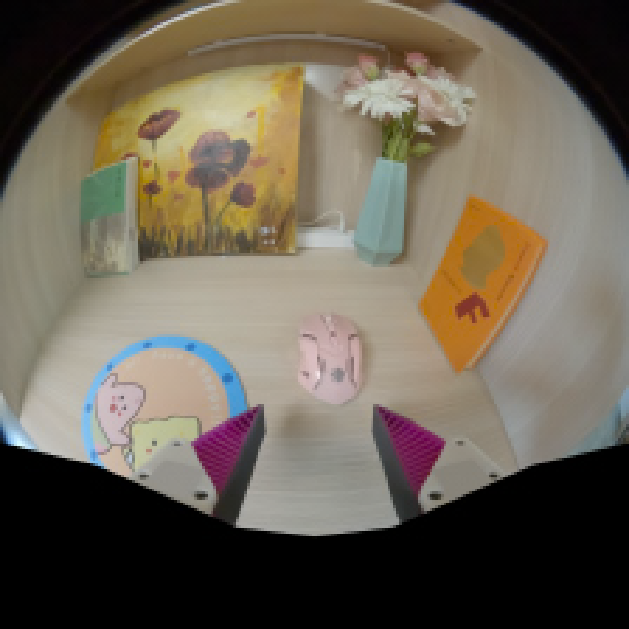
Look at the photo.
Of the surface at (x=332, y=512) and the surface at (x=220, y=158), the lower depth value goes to the surface at (x=332, y=512).
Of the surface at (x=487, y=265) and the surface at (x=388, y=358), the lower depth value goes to the surface at (x=487, y=265).
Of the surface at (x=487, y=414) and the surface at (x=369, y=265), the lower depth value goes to the surface at (x=487, y=414).
